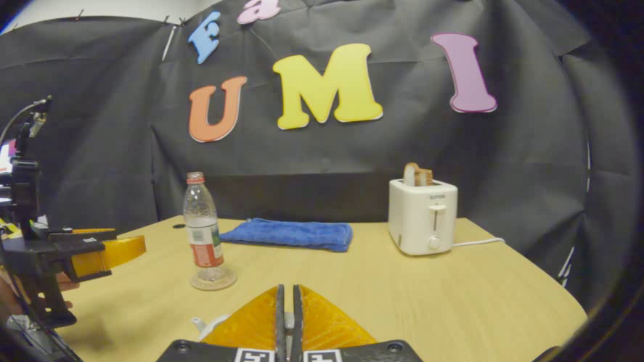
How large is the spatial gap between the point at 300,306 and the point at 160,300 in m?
0.332

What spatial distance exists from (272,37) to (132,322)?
1.113m

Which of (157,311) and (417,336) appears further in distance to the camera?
(157,311)

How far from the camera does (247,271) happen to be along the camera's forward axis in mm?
415

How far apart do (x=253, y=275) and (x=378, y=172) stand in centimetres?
48.0

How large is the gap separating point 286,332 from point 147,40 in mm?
1691

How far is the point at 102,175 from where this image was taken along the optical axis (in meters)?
0.713

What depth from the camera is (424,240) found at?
0.444 meters

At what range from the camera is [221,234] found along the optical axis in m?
0.597

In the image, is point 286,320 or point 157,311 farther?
point 157,311

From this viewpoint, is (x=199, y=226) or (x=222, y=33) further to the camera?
(x=222, y=33)

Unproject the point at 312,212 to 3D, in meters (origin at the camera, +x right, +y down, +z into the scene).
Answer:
(-0.031, 0.122, 0.770)

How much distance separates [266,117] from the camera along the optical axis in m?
0.803

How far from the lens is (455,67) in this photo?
53.3 centimetres

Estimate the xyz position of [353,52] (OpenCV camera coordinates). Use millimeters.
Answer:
(124, -497, 677)

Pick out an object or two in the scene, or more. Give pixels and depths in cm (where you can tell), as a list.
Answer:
- teapot (208, 324)
- bottle (204, 231): 34.9 cm

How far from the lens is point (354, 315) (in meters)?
0.274

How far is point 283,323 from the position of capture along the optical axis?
0.300ft
